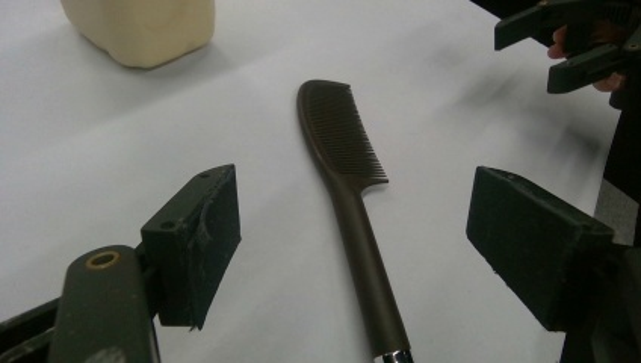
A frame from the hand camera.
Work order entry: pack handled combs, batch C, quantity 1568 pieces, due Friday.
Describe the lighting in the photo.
dim, with soft shadows
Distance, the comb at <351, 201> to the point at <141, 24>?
Looks like 16.9 centimeters.
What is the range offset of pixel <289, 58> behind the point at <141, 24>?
8.7 centimeters farther.
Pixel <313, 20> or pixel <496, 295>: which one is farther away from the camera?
Looks like pixel <313, 20>.
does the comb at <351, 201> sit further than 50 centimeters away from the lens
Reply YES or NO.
NO
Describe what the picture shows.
A dark comb with a long handle lies on a white surface between two gripper jaws, with the base of a cream-coloured object behind it.
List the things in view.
comb, cream-coloured container, gripper jaws, part of a hand
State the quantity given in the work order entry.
1568 pieces
